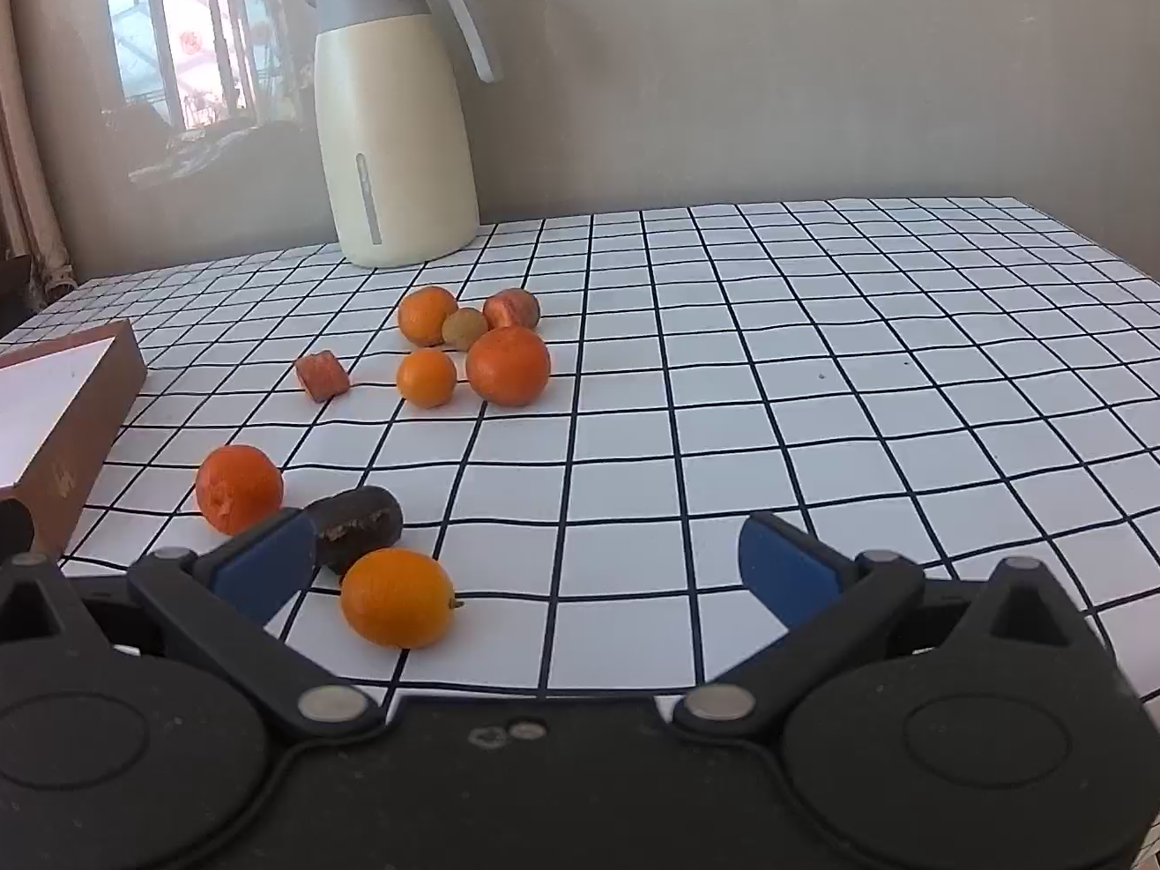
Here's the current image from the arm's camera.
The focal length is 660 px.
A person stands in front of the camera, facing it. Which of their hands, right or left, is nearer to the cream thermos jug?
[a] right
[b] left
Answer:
[a]
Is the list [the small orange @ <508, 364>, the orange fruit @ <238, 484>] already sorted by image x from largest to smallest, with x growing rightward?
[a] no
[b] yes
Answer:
[b]
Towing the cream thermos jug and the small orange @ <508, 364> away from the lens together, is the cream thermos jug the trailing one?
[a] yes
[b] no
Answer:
[b]
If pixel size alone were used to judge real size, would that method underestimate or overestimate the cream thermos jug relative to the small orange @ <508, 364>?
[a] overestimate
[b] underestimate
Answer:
[b]
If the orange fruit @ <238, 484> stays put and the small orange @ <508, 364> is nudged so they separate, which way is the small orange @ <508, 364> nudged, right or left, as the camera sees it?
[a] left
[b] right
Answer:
[b]
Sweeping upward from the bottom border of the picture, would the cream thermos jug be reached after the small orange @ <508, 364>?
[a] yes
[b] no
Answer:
[a]
